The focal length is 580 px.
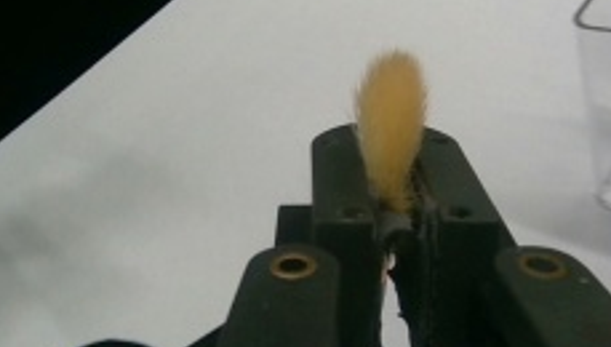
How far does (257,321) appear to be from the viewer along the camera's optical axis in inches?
2.51

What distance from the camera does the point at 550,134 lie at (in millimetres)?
296

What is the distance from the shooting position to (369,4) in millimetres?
448

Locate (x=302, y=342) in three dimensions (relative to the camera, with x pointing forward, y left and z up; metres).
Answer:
(0.061, 0.000, -0.017)

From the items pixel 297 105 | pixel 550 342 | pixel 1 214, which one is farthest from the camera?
pixel 1 214

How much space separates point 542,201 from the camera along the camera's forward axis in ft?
0.896

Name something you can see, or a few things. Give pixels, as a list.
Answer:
- tan bristle tuft (390, 116)

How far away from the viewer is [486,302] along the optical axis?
0.076m

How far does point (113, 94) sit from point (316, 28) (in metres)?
0.190

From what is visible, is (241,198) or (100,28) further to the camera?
(100,28)

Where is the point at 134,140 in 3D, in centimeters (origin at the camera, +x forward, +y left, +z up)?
(45.1, 13.1, 2.6)

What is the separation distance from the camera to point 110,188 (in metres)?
0.421

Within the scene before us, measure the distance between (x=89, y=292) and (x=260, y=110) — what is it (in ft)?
0.530

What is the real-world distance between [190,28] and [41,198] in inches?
7.96

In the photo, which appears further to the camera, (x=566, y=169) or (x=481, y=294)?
(x=566, y=169)

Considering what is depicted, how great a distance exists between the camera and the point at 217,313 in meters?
0.309

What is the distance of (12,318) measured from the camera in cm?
37.0

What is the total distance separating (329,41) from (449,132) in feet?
0.482
